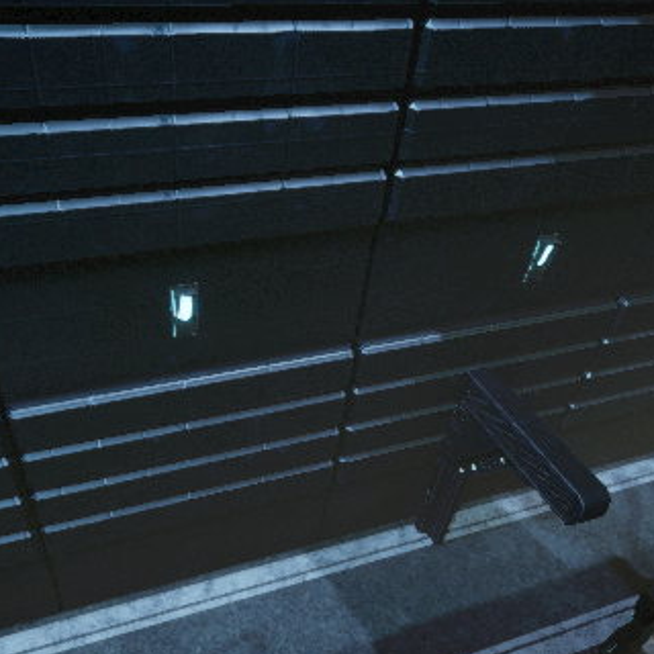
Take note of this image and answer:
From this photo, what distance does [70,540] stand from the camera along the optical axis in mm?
11377

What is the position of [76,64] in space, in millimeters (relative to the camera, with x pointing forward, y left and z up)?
(7460, 2742, 2775)

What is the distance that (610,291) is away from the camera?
1410 centimetres

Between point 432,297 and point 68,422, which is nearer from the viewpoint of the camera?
point 68,422

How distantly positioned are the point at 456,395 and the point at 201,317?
235 inches

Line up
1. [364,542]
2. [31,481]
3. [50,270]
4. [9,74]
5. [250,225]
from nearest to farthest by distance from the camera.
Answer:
[9,74] → [50,270] → [250,225] → [31,481] → [364,542]

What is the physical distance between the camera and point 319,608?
13.8 m

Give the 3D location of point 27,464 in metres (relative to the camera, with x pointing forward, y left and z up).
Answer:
(10.03, 4.87, -2.24)

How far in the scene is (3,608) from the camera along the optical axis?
11936 mm

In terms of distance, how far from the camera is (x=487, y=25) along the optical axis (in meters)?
9.40

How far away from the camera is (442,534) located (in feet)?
50.6

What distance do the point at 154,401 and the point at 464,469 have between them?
7114mm

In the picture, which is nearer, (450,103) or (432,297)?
(450,103)

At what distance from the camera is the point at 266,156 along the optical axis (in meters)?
9.00

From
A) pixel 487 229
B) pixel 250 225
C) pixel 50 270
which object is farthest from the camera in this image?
pixel 487 229

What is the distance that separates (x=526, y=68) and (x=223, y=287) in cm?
516

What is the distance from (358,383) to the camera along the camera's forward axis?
40.3 ft

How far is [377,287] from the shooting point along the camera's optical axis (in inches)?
448

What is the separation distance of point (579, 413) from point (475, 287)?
5.72 meters

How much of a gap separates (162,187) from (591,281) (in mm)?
8825

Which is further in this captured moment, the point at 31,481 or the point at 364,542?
the point at 364,542

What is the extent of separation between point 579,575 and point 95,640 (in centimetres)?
1129

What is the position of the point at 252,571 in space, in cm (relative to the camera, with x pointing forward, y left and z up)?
(1432, 173, -566)
